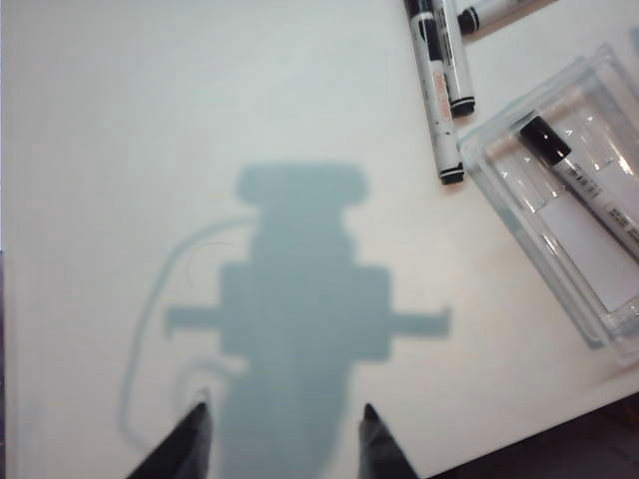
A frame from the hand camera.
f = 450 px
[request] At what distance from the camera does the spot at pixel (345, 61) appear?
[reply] Around 320 millimeters.
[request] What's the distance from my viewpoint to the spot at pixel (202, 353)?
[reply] The spot at pixel (202, 353) sits about 335 millimeters away.
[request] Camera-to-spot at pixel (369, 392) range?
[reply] It's about 319 millimeters away.
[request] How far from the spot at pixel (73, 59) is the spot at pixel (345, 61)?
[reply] Estimated: 208 millimeters.
